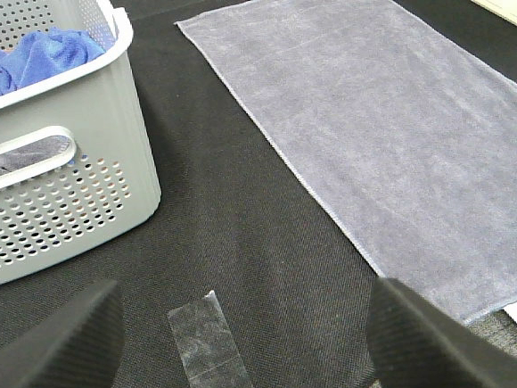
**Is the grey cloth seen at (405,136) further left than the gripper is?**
No.

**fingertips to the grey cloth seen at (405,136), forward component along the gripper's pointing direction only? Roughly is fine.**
About 40cm along the axis.

